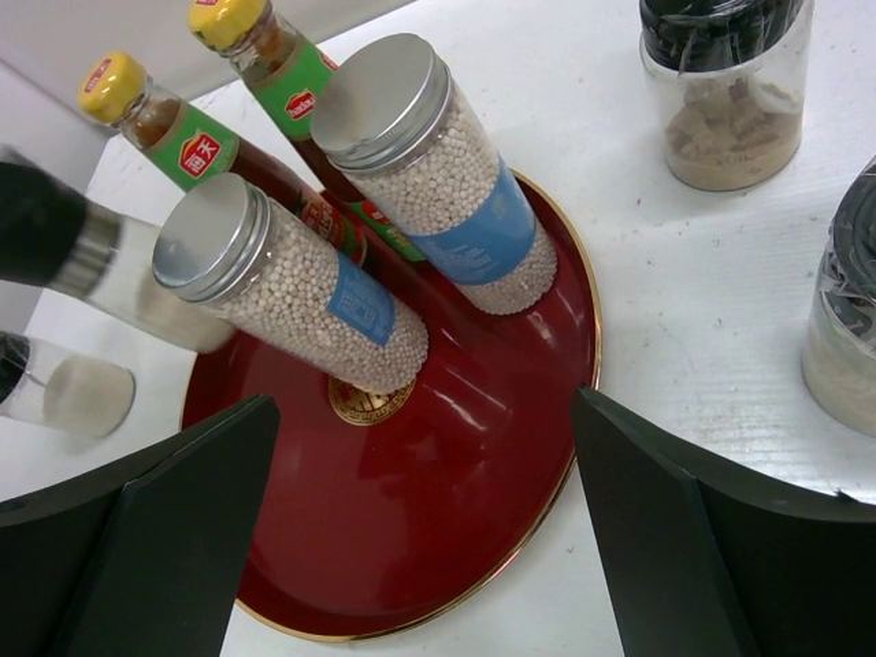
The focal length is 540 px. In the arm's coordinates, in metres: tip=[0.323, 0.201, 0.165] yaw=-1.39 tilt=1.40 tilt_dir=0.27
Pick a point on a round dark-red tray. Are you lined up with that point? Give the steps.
Round dark-red tray: at (403, 496)
Spot straight below the gripper: (561, 487)
Error right in the image ≈ -0.098 m
Error up in the image ≈ 0.011 m
Image right, in the arm's axes = (cos(yaw), sin(yaw)) = (cos(-1.39), sin(-1.39)) = (0.180, -0.984)
Image up, in the arm's axes = (-sin(yaw), cos(yaw)) = (0.984, 0.180)
Move = error right * image right + error up * image up = -0.098 * (0.180, -0.984) + 0.011 * (0.984, 0.180) = (-0.007, 0.098) m
Target = tip + move = (0.323, 0.201) + (-0.007, 0.098) = (0.316, 0.299) m
Distance to move = sqrt((-0.007)^2 + 0.098^2) = 0.098 m
Lined up (within 0.02 m)? 0.098 >= 0.02, so no
